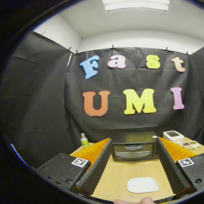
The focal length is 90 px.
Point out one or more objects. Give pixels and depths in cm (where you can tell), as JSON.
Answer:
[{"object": "white appliance", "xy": [173, 136], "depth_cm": 47.1}, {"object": "green bottle", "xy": [84, 140], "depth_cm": 67.3}, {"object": "white plate", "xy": [142, 185]}, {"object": "black toaster oven", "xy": [134, 146], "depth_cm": 46.7}, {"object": "wooden table", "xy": [133, 171], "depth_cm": 37.1}]

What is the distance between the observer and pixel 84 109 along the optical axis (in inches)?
39.81

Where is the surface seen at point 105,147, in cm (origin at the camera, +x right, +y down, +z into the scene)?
(-0.1, 7.5, 11.7)

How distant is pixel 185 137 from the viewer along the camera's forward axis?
23.33 inches

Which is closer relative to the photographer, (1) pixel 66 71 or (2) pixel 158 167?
(2) pixel 158 167

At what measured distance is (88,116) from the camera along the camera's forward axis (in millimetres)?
991

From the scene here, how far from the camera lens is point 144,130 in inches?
32.70

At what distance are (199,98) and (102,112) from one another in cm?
125.8

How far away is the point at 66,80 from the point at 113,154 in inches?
41.00

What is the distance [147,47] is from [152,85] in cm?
75.0

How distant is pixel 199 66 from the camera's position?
623 mm

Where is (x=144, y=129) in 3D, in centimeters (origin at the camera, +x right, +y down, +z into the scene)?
(41.8, 33.5, 83.1)

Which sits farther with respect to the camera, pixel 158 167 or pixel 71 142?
pixel 71 142

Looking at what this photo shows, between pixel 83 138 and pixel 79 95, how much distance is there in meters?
0.564

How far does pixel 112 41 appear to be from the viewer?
59.01 inches

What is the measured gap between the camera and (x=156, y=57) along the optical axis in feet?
3.024

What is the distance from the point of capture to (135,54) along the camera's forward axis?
3.276ft

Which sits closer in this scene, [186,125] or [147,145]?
[147,145]
